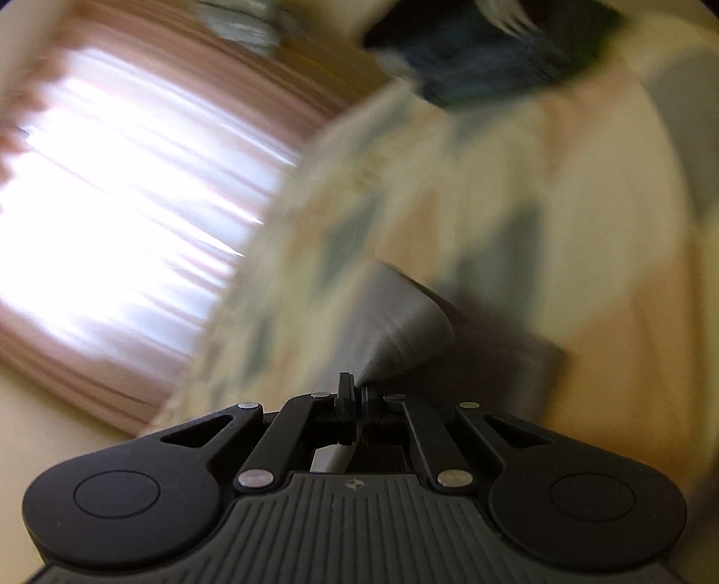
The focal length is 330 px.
Q1. Which has the larger depth value, the quilt near [606, 224] or the surface at [448, 206]?
A1. the surface at [448, 206]

Q2. Please compare the surface at [406, 45] and the surface at [534, 370] and say which is nearer to the camera.
A2. the surface at [534, 370]

Q3. Between the surface at [498, 341] and the surface at [275, 86], which is nearer the lens?
A3. the surface at [498, 341]

Q4. I'd like to know the distance between the quilt near [606, 224] and the surface at [448, 206].
A4. approx. 6.2 in

Q5. How far is the surface at [498, 341] from the surface at [518, 148]?
A5. approx. 6.9 in

